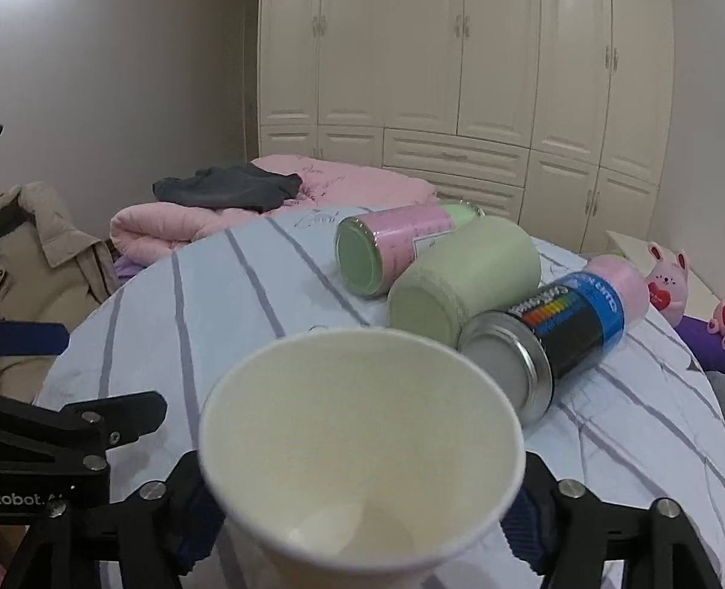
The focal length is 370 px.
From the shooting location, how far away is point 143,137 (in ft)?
7.479

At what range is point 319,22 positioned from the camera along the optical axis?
5.481 ft

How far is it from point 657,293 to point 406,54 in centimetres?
171.2

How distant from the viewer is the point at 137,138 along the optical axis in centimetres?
223.0

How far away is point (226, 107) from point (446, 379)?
3.727 metres

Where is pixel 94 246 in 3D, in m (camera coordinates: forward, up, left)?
(0.687, 0.122, 0.612)

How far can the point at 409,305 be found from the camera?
223 millimetres

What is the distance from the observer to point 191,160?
283.9 centimetres

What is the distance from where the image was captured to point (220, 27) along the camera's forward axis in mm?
2599

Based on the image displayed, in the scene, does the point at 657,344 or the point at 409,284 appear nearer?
the point at 409,284

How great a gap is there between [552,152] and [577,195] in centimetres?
26.0

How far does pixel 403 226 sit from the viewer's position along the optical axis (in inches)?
11.12

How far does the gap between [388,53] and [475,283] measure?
1938 millimetres

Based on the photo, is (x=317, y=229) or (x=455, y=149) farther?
(x=455, y=149)

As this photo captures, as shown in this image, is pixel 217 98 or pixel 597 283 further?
pixel 217 98

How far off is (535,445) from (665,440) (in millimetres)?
96

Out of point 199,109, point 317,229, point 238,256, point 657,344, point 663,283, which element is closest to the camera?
point 657,344

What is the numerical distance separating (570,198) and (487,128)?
1.863ft

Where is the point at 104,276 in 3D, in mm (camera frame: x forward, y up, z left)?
(719, 53, 602)

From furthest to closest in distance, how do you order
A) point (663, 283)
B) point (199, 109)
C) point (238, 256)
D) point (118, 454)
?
point (199, 109)
point (663, 283)
point (238, 256)
point (118, 454)

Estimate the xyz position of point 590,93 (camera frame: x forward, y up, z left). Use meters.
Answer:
(1.413, 1.040, -1.140)

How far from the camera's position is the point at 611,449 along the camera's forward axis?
0.157 meters

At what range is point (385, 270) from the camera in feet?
0.888
